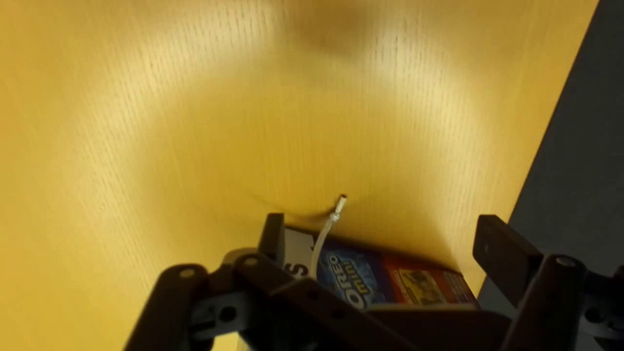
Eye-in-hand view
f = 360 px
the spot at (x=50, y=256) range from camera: 40.0 cm.
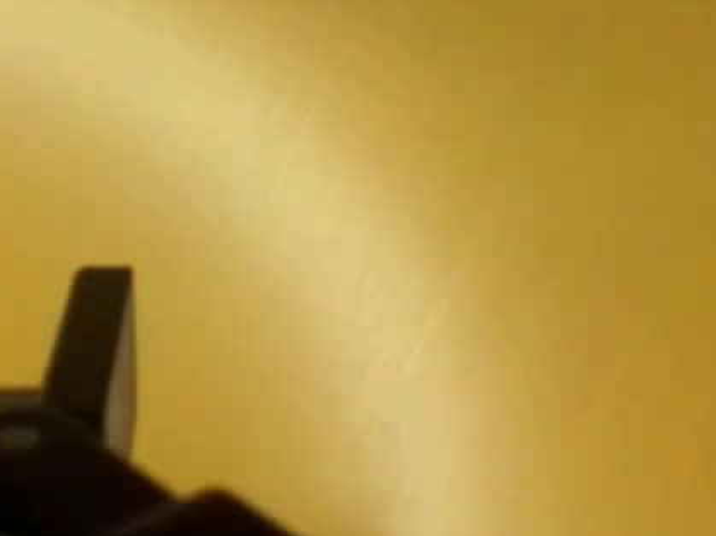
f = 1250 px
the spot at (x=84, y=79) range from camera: 58.3 cm.
